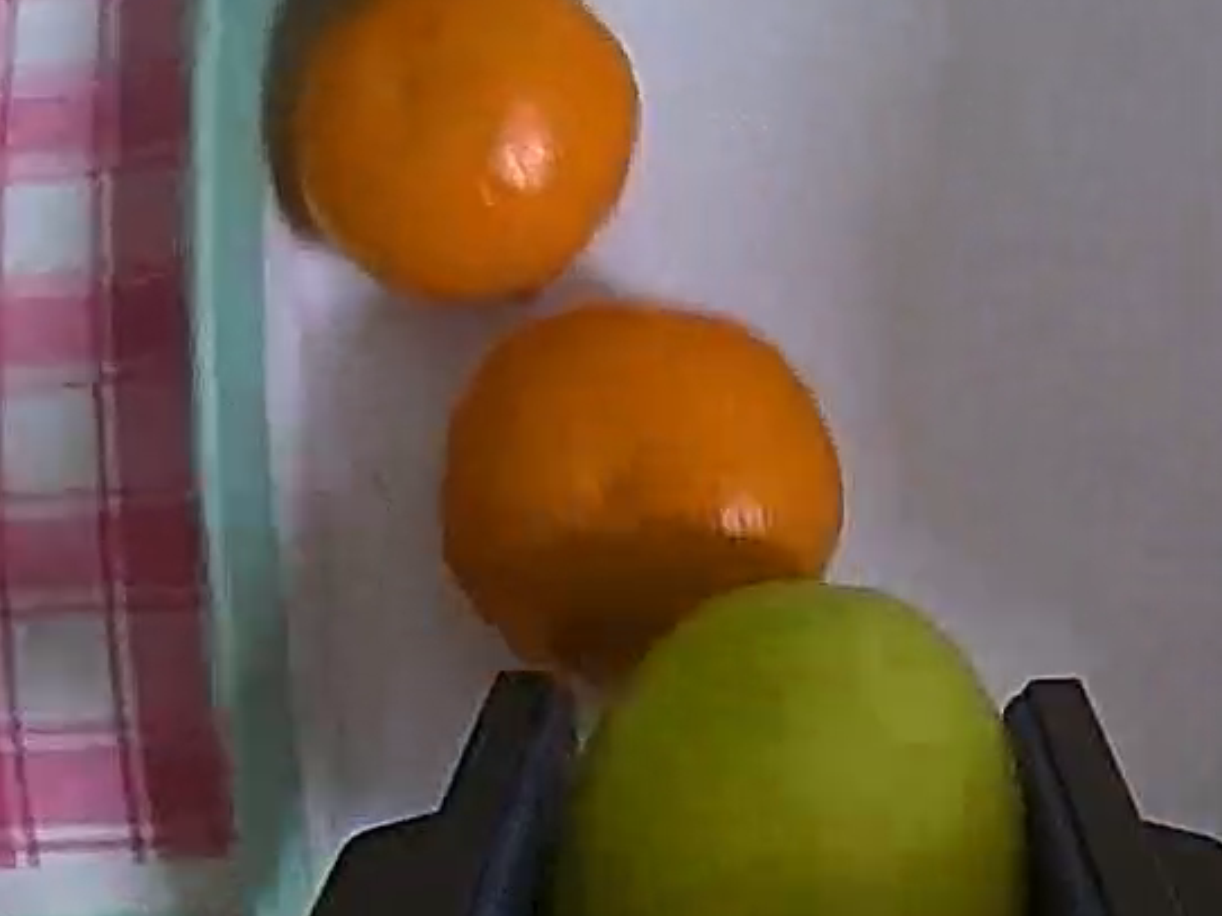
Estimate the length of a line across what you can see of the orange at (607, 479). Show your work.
Real span ≈ 3.6 cm
Endpoints: (444, 561), (803, 382)
Apparent span = √((803 − 444)² + (561 − 382)²) = 401 px
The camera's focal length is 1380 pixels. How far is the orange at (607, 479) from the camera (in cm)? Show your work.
Distance = focal length × real span / apparent span = 1380 × 3.6 / 401 = 12.4 cm
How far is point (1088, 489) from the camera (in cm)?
15.7
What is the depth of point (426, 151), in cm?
12.3
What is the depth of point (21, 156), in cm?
14.4
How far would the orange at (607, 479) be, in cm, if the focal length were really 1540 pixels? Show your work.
Distance = focal length × real span / apparent span = 1540 × 3.6 / 401 = 13.8 cm
